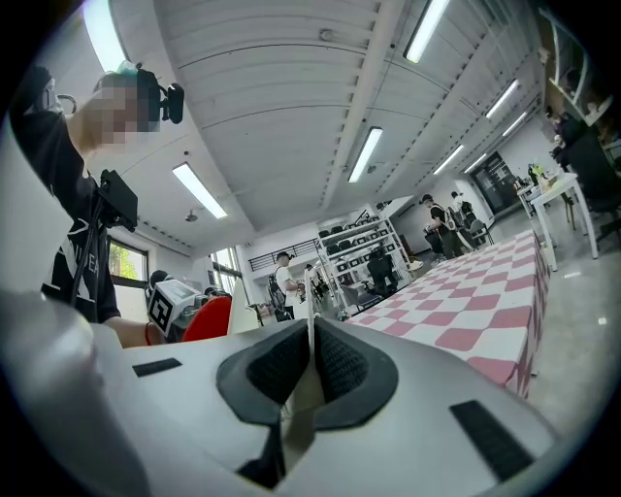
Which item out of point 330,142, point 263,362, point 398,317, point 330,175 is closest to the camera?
point 263,362

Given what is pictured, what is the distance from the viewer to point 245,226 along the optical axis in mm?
3631

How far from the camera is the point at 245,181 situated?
2251 millimetres

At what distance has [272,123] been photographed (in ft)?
4.944

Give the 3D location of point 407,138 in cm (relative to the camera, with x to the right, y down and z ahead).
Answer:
(203.7, -232.4, 239.1)

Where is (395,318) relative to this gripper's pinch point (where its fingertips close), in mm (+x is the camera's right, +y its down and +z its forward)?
(294, 197, 330)

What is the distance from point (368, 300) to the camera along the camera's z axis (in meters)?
2.407

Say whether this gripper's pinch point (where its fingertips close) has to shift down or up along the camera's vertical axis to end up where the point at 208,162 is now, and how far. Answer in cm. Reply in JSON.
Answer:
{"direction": "up", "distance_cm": 110.4}

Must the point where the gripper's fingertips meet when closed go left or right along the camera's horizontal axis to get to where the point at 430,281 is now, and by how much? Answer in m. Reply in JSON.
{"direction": "right", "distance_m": 0.600}

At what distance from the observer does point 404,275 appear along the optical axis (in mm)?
3596

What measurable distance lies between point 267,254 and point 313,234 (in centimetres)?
189.4

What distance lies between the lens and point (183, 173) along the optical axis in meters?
1.246

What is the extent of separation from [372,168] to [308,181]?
1304mm

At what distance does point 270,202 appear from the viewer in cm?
307.1

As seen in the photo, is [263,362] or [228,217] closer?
[263,362]

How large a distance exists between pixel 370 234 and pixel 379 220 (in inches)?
23.12

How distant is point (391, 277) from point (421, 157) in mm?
3508

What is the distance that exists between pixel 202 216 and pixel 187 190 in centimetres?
82.1

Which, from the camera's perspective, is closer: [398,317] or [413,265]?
[398,317]

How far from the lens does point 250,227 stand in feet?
11.286

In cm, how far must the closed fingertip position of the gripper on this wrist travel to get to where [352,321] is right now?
57.9

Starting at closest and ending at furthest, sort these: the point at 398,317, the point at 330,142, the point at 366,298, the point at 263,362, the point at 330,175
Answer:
the point at 263,362 → the point at 398,317 → the point at 330,142 → the point at 366,298 → the point at 330,175

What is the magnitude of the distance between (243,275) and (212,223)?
8.962ft

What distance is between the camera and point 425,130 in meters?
2.147

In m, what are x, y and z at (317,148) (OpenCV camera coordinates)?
(0.094, -1.625, 2.151)

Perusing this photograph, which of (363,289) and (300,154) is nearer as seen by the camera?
(300,154)

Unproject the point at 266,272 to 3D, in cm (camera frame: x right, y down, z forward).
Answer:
(-165.7, 93.5, 514.1)
